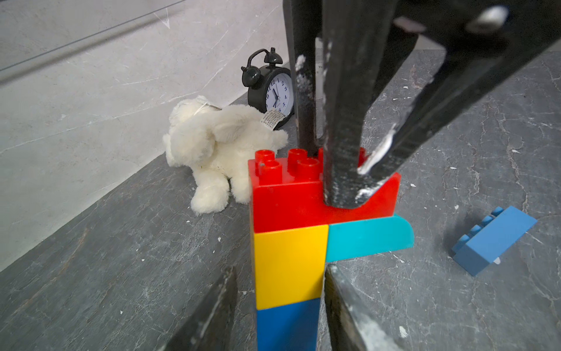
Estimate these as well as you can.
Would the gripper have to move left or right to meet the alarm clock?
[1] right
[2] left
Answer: 2
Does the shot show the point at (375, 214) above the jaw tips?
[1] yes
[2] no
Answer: 1
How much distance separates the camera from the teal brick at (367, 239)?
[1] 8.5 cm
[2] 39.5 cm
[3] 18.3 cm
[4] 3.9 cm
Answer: 1
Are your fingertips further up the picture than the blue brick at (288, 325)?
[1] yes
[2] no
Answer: 1
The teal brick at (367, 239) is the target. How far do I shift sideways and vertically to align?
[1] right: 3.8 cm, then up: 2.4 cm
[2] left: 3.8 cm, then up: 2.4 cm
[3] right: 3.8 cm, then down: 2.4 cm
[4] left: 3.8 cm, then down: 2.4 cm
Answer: 1
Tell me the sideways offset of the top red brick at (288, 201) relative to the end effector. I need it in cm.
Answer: Right: 0.3 cm.
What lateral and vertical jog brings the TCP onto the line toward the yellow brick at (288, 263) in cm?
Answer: Right: 0.3 cm, then up: 1.9 cm.
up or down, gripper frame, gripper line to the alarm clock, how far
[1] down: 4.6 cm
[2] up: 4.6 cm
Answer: 2
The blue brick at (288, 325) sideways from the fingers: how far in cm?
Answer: Right: 0.4 cm.
